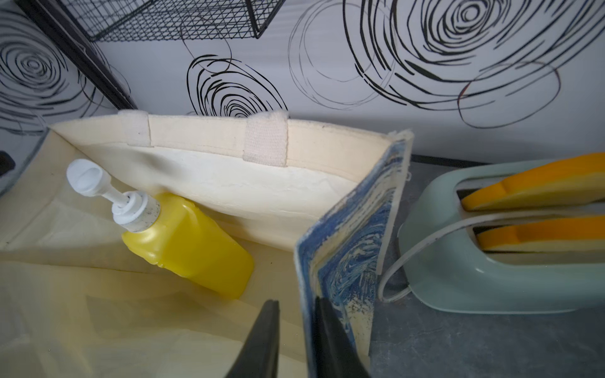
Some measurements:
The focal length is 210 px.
Q1. If the camera panned right, would the white pump's distance from the centre of the view grow?
A1. yes

Q2. Which image direction, left or right, takes a centred tool toward the white pump?
A2. left

Q3. If a pan meant to centre the yellow white-pump bottle located at (173, 235) went the right way but far too far, which edge of the view would the yellow white-pump bottle located at (173, 235) drift toward, right or left?
A3. right

